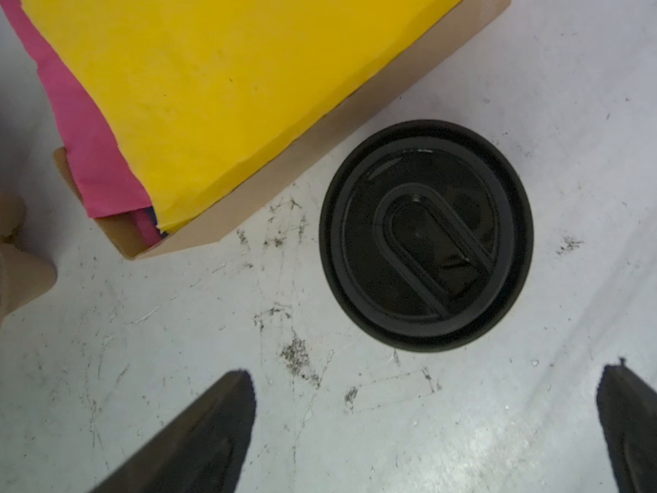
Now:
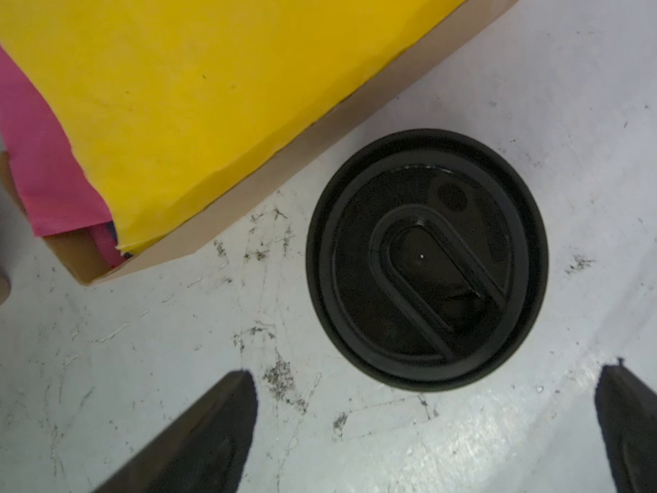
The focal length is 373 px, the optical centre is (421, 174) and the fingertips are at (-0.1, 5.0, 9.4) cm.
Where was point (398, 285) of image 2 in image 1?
[399, 254]
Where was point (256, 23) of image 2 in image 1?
[275, 32]
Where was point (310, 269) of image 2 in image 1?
[323, 248]
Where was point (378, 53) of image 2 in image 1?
[380, 55]
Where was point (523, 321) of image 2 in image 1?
[512, 282]
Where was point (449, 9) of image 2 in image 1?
[441, 15]
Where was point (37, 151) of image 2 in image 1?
[89, 146]
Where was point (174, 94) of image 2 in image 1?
[205, 96]
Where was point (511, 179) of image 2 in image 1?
[498, 162]
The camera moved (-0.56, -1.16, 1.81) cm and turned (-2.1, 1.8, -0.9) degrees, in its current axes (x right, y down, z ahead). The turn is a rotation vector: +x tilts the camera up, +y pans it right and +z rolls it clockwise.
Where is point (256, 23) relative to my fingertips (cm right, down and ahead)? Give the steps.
Match in image 1: (275, 32)
Lens distortion: small, but non-square pixels can throw off triangulation
Depth by eye ≈ 14.4 cm
Right of the camera ≈ -6.4 cm
Down from the camera ≈ -5.5 cm
Offset = (right, down, depth) − fingertips = (-6.4, -5.5, 14.4) − (-0.1, 5.0, 9.4) = (-6.3, -10.5, 5.0) cm
If I closed now, would that point be between the fingertips? no
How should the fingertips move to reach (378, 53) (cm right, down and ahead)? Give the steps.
Match in image 1: (380, 55)
Lens distortion: small, but non-square pixels can throw off triangulation
Depth by eye ≈ 13.8 cm
Right of the camera ≈ -1.6 cm
Down from the camera ≈ -4.2 cm
Offset = (right, down, depth) − fingertips = (-1.6, -4.2, 13.8) − (-0.1, 5.0, 9.4) = (-1.5, -9.2, 4.4) cm
If I closed now, would that point be between the fingertips? no
